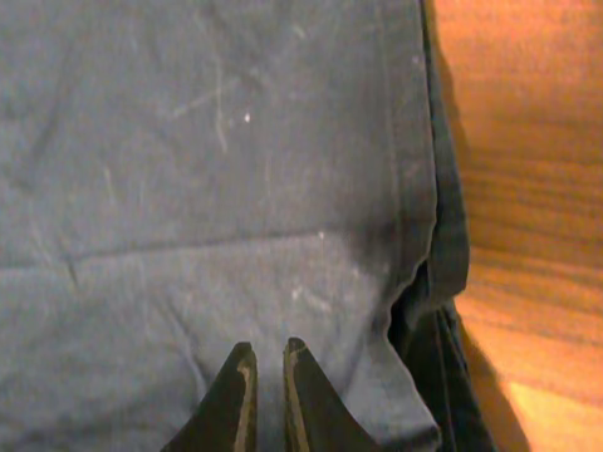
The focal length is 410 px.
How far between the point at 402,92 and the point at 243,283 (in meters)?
0.09

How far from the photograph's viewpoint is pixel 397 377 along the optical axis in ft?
0.48

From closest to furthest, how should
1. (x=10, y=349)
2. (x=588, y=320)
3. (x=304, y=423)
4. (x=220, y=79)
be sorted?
(x=304, y=423)
(x=588, y=320)
(x=220, y=79)
(x=10, y=349)

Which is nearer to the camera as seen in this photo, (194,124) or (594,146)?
(594,146)

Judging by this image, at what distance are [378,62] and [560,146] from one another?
66 millimetres

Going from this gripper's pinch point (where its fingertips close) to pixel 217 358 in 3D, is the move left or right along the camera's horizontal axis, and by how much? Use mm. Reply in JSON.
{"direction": "left", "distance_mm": 25}

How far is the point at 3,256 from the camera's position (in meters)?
0.18

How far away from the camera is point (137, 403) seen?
169mm

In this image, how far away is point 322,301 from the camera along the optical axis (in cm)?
15.1

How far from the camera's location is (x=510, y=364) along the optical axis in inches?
5.48

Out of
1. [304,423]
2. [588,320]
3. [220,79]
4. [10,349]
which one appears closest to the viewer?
[304,423]

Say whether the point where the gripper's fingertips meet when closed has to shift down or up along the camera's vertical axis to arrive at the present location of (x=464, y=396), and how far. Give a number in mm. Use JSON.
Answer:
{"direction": "down", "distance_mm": 23}

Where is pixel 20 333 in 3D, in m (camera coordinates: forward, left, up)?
(0.182, 0.133, -0.051)

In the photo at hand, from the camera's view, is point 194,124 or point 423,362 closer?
point 423,362

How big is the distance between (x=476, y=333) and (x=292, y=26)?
0.423 feet

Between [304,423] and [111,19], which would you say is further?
[111,19]

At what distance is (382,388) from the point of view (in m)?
0.15

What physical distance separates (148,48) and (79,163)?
0.06m

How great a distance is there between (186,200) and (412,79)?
97 millimetres

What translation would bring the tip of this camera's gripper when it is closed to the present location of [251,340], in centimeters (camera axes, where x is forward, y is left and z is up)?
(6.2, 1.1, -1.0)

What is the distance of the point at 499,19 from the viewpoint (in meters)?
0.14

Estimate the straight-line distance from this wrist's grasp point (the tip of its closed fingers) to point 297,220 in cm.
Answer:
7.0

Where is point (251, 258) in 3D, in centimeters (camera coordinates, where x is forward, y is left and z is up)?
(15.8, 2.0, -1.2)

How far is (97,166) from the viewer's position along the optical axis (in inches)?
6.90

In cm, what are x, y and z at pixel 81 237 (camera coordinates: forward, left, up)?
(17.6, 10.0, -0.5)

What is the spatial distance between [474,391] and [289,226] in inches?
3.32

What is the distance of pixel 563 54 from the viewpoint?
13.7 centimetres
